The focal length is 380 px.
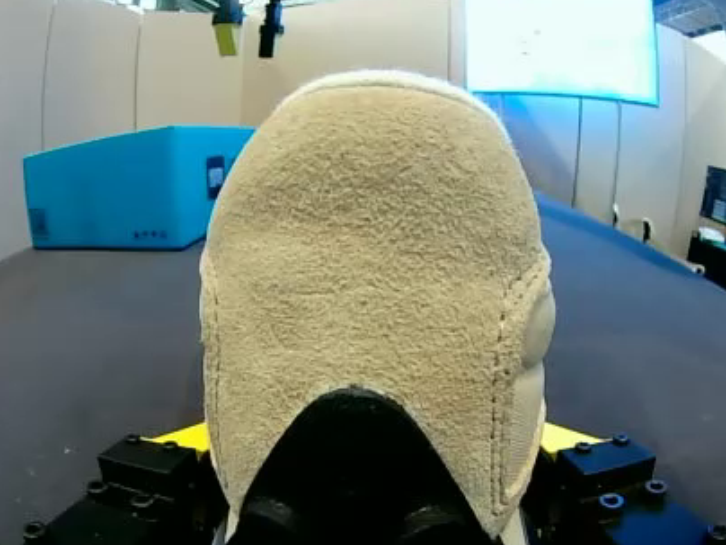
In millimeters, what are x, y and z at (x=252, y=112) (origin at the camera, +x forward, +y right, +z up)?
(2546, -822, 1174)

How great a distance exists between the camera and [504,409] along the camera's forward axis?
0.054m

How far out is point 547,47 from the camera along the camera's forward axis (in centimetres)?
148.0

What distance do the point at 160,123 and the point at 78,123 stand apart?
66.2cm

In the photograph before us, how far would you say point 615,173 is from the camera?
1.802 meters

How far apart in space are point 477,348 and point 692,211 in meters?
2.809

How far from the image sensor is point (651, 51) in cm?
110.3

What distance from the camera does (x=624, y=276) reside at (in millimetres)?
337

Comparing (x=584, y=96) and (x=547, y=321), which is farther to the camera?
(x=584, y=96)

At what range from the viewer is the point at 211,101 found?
7.768ft

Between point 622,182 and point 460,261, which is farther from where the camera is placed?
point 622,182

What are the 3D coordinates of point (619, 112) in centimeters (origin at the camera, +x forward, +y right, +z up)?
(168.2, 146.0, 93.0)

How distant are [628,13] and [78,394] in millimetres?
2077

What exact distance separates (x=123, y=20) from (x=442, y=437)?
2.756 meters

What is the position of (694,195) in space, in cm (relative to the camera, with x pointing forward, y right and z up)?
(176.4, 218.4, 52.3)

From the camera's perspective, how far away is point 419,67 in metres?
2.116

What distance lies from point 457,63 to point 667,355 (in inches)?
90.85

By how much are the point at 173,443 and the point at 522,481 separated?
77mm

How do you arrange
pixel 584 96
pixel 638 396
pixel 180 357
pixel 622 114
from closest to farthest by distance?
pixel 638 396 < pixel 180 357 < pixel 584 96 < pixel 622 114

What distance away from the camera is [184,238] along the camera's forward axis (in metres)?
0.403

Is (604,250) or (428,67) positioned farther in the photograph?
(428,67)

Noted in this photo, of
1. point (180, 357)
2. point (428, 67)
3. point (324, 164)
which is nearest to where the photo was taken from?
point (324, 164)

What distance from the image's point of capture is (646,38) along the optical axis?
109.8 cm
